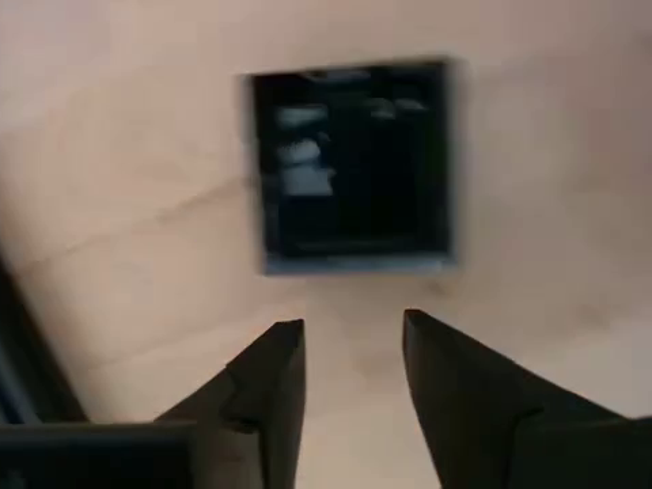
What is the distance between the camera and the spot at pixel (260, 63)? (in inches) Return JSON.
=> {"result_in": 5.5}
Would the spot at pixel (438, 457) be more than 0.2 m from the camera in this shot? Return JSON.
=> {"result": false}
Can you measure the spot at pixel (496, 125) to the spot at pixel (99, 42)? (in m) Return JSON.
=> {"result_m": 0.132}
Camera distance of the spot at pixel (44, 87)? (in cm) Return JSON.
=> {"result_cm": 14.6}
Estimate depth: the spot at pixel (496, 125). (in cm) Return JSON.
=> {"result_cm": 14.2}
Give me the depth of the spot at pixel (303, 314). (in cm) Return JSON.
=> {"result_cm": 15.9}
